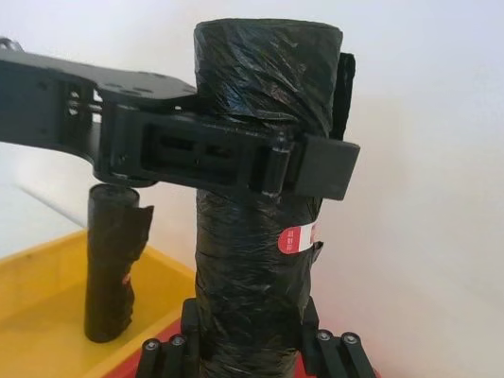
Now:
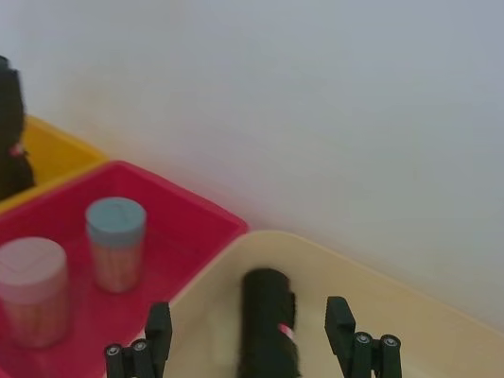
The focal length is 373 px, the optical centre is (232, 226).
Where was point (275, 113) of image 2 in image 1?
[428, 277]
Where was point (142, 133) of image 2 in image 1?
hidden
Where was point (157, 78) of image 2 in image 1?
hidden
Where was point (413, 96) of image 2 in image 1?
out of view
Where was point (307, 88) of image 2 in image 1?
[472, 258]
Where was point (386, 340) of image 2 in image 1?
on the gripper
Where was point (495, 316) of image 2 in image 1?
out of view
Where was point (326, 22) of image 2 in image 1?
[503, 201]
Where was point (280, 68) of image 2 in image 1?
[439, 235]
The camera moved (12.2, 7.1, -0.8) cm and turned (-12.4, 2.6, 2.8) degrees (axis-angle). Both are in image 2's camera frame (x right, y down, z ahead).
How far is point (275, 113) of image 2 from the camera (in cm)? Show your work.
Same point in image 1: (428, 277)
Lens distortion: small
Without the rotation = (428, 277) rotated by (12.4, -2.6, -2.8) degrees = (407, 187)
Shift in x = 407 - 275 = 132 px
Pixels from centre = 407 - 232 = 175 px
Depth = (focal length * move right - pixels from centre * move ahead) / shift = (373 * 12.2 - 175 * (-0.8)) / 132 = (4550.6 - (-140)) / 132 = 4690.6 / 132 = 35.5 cm
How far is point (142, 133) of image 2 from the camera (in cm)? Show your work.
Same point in image 1: hidden, so can't triangulate
Depth by eye: about 45.1 cm
